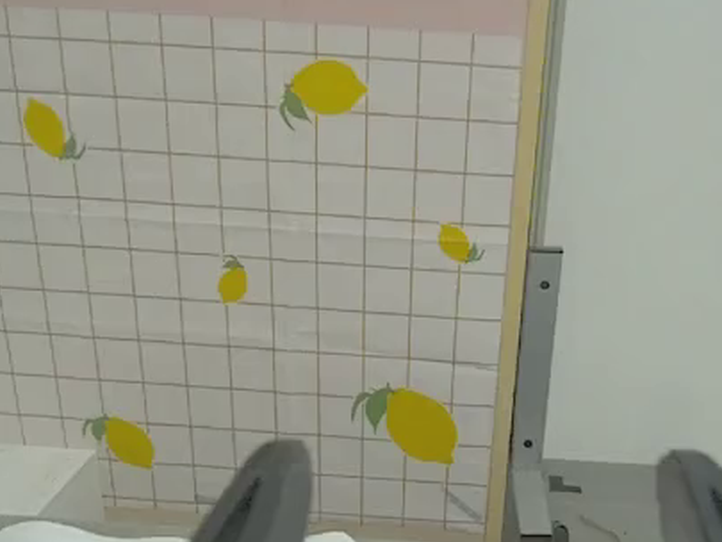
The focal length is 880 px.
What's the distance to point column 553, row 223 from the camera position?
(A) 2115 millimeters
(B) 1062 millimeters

B

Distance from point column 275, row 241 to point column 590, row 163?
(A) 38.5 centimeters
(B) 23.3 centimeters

A

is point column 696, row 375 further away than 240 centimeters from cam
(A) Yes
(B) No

B

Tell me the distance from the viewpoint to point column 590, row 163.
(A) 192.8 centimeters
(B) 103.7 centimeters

B

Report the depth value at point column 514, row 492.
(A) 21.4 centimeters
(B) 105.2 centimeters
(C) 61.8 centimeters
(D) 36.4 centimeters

B

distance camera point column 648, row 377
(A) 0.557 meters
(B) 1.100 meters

B

